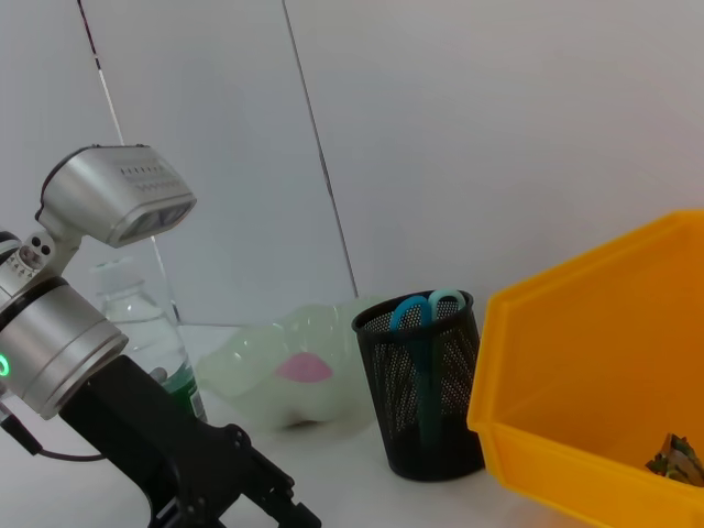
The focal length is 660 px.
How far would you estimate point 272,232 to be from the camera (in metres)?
0.829

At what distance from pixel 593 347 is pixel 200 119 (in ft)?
2.008

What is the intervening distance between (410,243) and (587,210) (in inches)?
7.66

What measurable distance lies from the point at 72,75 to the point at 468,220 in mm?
633

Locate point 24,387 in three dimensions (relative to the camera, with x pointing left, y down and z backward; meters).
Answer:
(0.167, 0.061, -0.337)

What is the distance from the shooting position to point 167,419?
0.343 meters

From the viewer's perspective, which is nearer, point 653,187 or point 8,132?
point 653,187

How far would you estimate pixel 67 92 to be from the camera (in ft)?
3.073

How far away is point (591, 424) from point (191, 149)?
65.2cm

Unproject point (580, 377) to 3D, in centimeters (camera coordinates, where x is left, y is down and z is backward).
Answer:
(-13.0, 6.6, -39.6)

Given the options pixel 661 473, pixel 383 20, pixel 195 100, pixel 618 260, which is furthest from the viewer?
pixel 195 100

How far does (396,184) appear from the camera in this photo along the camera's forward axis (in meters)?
0.672

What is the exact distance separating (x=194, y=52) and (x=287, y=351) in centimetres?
39.3

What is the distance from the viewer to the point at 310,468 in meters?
0.488

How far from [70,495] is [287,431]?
0.586 ft

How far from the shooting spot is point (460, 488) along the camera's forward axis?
1.364 ft

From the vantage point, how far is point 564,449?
31.5 cm

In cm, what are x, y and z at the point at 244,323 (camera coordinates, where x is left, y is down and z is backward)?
(16.1, 8.2, -93.5)

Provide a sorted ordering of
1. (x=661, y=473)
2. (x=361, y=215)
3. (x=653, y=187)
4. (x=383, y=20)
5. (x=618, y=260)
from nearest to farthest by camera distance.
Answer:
(x=661, y=473) < (x=618, y=260) < (x=653, y=187) < (x=383, y=20) < (x=361, y=215)

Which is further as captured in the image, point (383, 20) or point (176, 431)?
point (383, 20)

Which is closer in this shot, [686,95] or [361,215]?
[686,95]

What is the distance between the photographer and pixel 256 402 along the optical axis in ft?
1.756

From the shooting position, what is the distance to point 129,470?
1.102ft
